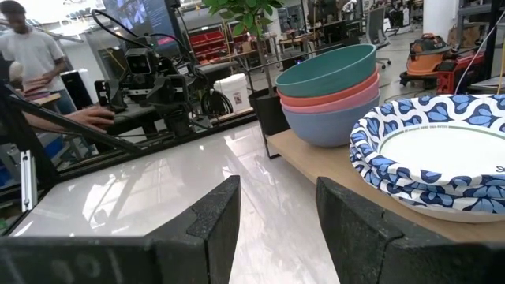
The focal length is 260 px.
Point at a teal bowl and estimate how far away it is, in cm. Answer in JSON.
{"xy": [328, 65], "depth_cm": 45.9}
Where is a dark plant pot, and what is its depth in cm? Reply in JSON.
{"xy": [265, 103], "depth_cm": 59.4}
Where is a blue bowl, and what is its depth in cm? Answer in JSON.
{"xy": [323, 129], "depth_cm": 37.9}
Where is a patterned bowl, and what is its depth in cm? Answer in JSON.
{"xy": [428, 132], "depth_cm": 30.8}
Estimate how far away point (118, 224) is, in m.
0.436
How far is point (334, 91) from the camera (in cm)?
34.7
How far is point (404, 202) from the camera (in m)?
0.223
